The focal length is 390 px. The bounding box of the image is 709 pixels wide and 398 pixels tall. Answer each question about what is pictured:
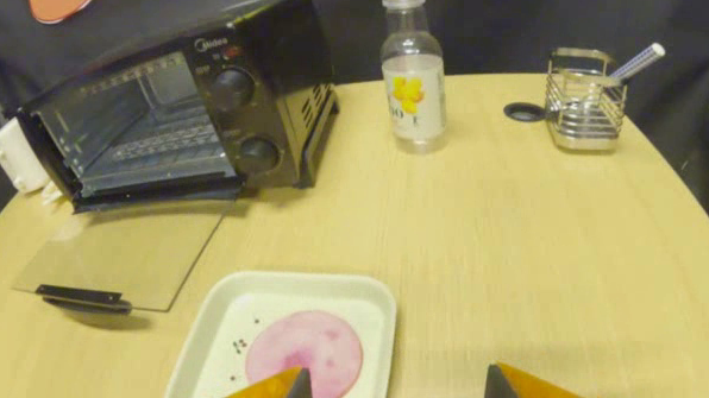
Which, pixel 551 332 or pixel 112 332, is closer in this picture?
pixel 551 332

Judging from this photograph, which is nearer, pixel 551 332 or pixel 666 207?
pixel 551 332

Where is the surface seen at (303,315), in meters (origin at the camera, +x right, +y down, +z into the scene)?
(-0.037, 0.093, 0.258)

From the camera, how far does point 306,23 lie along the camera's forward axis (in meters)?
0.422

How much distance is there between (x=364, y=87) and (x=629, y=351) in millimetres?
564

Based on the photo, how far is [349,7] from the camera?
619 millimetres

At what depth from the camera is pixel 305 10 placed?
16.51 inches

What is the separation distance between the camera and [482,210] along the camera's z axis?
324 millimetres

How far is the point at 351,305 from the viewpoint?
0.864 feet

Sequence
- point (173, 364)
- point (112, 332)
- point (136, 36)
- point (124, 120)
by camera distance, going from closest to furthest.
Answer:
1. point (173, 364)
2. point (112, 332)
3. point (124, 120)
4. point (136, 36)

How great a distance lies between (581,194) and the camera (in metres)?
0.315

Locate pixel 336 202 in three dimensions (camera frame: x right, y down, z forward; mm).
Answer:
(-18, 4, 370)

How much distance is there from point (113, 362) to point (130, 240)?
6.94 inches

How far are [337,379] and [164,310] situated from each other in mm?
176

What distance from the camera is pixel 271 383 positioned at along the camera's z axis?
0.123 metres

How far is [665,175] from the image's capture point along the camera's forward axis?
1.014 ft

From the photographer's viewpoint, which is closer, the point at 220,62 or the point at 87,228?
the point at 220,62

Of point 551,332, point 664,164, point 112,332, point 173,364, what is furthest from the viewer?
point 664,164

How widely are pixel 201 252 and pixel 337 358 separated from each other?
191mm

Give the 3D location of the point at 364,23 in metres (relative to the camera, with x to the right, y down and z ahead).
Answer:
(0.012, -0.368, 0.637)

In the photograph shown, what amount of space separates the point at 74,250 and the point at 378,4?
0.650m

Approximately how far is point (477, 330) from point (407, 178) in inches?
7.80

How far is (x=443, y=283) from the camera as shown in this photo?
0.878 ft
